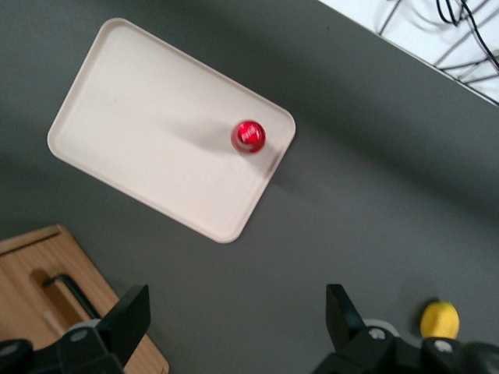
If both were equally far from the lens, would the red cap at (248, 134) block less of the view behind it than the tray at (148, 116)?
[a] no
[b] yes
b
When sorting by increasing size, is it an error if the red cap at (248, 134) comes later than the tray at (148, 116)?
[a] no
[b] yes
b
